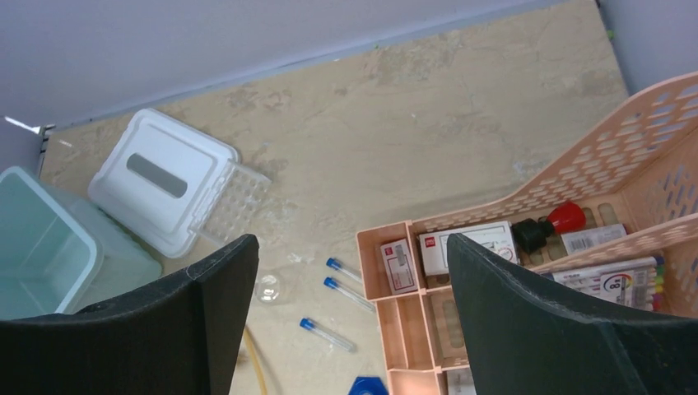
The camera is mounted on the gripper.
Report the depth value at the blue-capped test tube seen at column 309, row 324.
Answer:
19.7 inches
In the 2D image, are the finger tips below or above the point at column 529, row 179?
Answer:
below
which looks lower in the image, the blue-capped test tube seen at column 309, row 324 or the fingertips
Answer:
the blue-capped test tube seen at column 309, row 324
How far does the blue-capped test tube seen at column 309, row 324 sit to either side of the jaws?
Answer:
2.5 inches to the left
